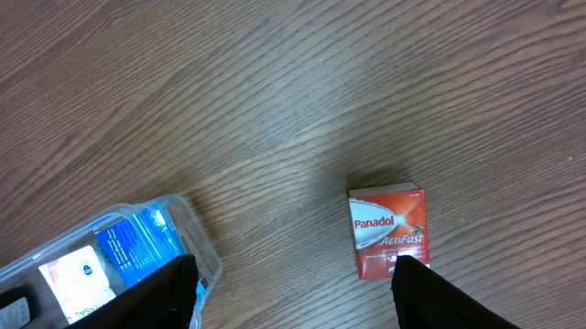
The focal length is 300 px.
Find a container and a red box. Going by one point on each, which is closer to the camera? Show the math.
Container: pixel (113, 249), depth: about 32.0 cm
Red box: pixel (387, 206), depth: about 28.5 cm
Compare the depths: 28.5 < 32.0
Closer: red box
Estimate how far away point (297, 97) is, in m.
0.31
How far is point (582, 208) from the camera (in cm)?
29.2
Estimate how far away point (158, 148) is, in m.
0.34
